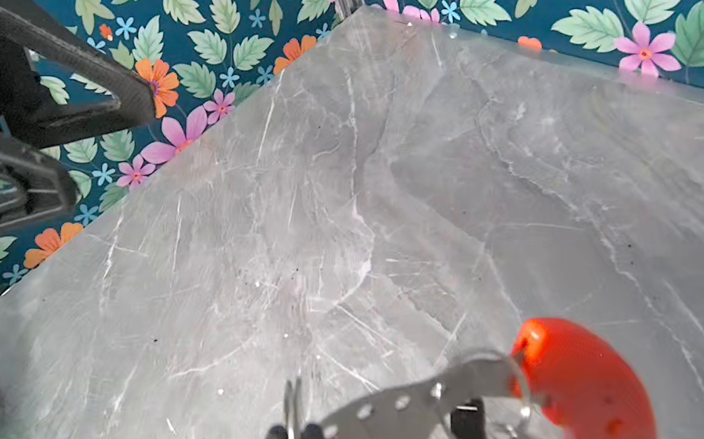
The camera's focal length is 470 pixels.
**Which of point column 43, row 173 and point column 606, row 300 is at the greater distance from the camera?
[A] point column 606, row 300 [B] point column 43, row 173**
A

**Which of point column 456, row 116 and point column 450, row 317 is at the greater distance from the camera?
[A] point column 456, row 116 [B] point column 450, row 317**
A

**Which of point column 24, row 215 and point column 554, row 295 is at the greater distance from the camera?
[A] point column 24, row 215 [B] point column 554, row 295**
B

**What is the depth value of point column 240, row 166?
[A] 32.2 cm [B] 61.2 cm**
B

